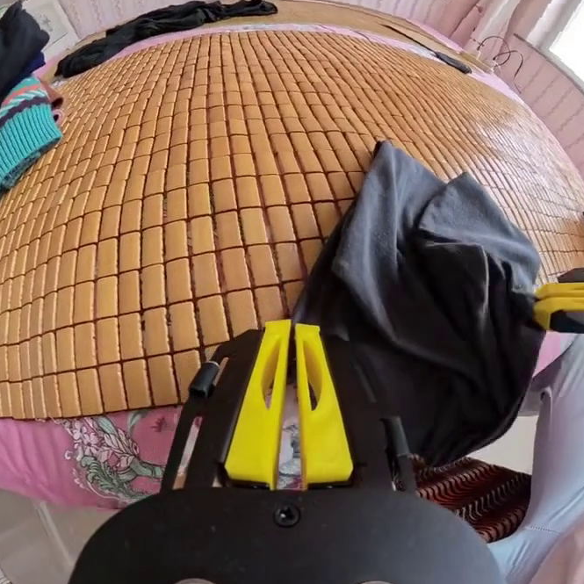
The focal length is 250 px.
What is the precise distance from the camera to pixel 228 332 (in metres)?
0.204

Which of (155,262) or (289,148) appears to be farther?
(289,148)

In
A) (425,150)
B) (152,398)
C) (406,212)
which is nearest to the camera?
(152,398)

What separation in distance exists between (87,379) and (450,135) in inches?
25.90

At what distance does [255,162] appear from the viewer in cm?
27.5

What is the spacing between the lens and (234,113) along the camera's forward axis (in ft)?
1.008

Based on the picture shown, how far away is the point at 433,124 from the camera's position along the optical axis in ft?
1.241

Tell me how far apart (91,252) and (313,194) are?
0.249 m

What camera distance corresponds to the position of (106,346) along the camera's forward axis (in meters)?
0.187

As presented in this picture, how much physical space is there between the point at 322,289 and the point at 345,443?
0.169 metres

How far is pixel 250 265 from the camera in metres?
0.228

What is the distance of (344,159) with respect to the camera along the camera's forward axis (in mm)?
295

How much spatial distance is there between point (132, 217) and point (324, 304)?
0.222 m

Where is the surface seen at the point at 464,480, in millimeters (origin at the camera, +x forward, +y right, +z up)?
(339, 362, -381)

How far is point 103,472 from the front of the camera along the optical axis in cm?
15.1

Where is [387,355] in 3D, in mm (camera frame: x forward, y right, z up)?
(215, 90, -58)

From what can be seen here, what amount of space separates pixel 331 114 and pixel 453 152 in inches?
8.79

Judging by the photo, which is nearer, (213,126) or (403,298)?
(403,298)

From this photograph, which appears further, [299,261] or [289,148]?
[289,148]

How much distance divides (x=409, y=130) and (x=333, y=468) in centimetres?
48.3

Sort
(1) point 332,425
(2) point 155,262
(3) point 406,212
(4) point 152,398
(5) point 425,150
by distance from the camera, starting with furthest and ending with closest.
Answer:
(5) point 425,150 > (3) point 406,212 > (2) point 155,262 > (4) point 152,398 > (1) point 332,425

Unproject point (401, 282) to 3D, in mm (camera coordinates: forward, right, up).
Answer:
(231, 108, 11)

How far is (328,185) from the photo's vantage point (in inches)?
10.80
